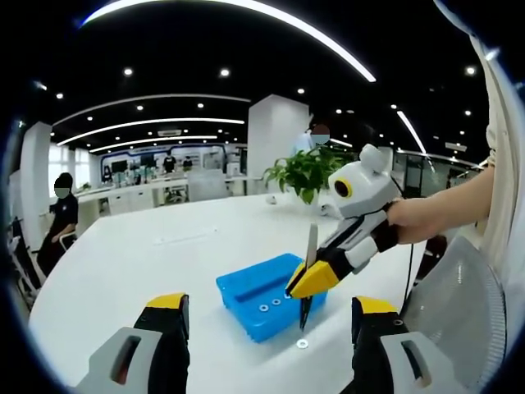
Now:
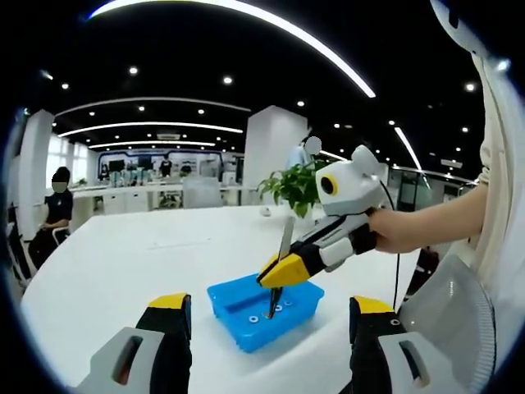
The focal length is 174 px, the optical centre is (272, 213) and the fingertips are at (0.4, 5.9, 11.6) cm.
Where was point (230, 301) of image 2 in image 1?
[240, 291]
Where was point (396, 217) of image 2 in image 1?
[410, 207]
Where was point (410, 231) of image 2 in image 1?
[424, 219]
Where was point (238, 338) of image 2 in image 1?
[248, 328]
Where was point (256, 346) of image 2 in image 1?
[266, 336]
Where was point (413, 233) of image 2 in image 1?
[427, 221]
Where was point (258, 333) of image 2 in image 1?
[269, 322]
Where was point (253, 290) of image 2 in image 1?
[263, 279]
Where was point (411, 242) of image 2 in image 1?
[425, 230]
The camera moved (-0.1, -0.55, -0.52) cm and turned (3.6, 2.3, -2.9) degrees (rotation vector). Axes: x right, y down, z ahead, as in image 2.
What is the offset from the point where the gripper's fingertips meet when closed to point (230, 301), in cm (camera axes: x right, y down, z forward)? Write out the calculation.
Same point in image 1: (240, 291)
Lens distortion: too large to triangulate
Depth by eye: about 27.8 cm
Right of the camera: about -7.5 cm
Down from the camera: about 15.8 cm
From the fingertips = (right, down, depth) - fingertips = (-7.5, 15.8, 27.8) - (0.4, 5.9, 11.6) = (-7.9, 9.9, 16.2) cm
Would closing now pinch that exact spot? no
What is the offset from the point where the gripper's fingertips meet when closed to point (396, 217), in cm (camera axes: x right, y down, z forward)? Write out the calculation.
Same point in image 1: (410, 207)
Lens distortion: too large to triangulate
Depth by eye: about 17.0 cm
Right of the camera: about 14.9 cm
Down from the camera: about 0.5 cm
From the fingertips = (right, down, depth) - fingertips = (14.9, 0.5, 17.0) - (0.4, 5.9, 11.6) = (14.5, -5.4, 5.4) cm
Would closing now pinch that exact spot? no
